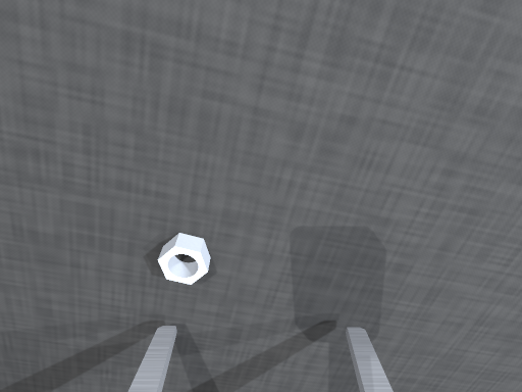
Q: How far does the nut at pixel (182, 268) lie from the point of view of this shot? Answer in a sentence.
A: The range from the camera to the nut at pixel (182, 268) is 0.127m.
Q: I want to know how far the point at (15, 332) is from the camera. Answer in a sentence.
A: The camera depth at the point at (15, 332) is 0.148m.
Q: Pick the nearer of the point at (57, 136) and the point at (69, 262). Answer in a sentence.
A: Comparing the point at (57, 136) with the point at (69, 262), the nearer to the camera is the point at (57, 136).
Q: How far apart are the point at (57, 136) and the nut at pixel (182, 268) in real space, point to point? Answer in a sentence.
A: The actual distance between the point at (57, 136) and the nut at pixel (182, 268) is close to 0.062m.
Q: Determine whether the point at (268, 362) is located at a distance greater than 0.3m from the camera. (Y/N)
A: N
